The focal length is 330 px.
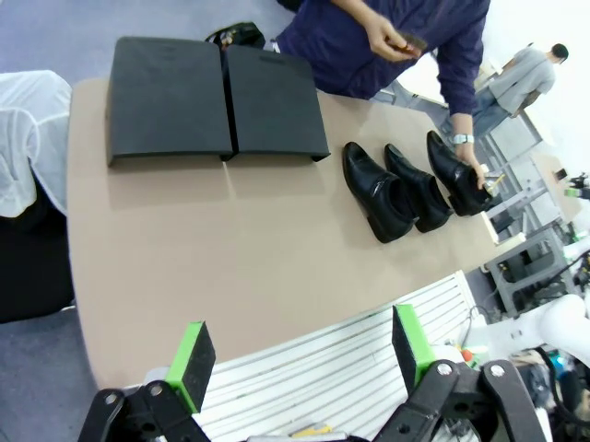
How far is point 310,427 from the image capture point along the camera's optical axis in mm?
622

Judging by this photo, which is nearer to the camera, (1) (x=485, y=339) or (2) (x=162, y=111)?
(2) (x=162, y=111)

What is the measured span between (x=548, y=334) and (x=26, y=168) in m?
1.50

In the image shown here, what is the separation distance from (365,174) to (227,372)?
529mm

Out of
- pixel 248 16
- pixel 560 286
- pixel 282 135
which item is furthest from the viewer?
pixel 248 16

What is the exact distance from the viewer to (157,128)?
1.681ft

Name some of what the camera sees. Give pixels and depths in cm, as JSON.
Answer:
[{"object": "stand", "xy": [215, 97], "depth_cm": 58.3}]

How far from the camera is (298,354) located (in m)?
0.69

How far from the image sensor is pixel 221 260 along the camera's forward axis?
55.5cm

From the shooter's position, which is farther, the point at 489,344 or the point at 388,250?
the point at 489,344

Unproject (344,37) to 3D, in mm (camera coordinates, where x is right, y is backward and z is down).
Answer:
(120, -760, -487)

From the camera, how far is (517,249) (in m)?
2.19

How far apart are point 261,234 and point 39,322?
1.12 meters

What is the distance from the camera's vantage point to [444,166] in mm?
915

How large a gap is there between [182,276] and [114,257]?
11.3cm

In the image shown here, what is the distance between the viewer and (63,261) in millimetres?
842

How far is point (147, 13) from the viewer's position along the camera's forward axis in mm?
1961

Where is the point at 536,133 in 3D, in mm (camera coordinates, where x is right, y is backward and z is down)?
(2592, -2886, -1020)
